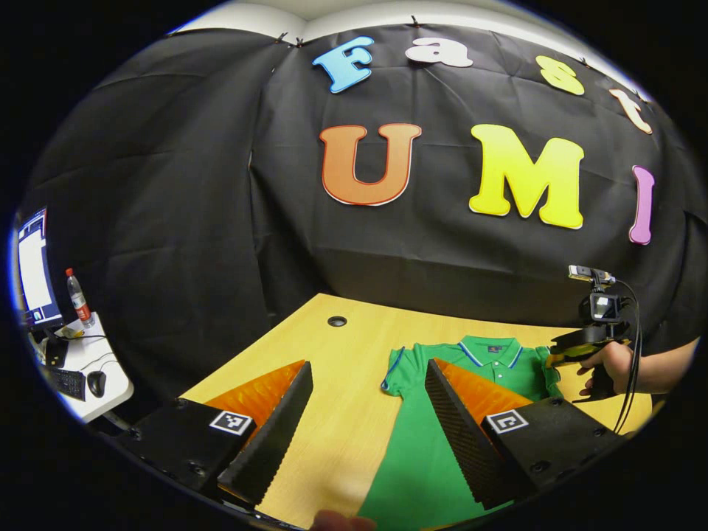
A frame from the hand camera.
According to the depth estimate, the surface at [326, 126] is 636 mm from the camera.
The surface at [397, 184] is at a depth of 606 mm.
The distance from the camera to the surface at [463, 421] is 70 mm.
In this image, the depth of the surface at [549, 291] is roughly 496 mm.
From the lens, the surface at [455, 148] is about 520 mm away.
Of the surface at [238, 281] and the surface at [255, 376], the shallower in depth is the surface at [255, 376].
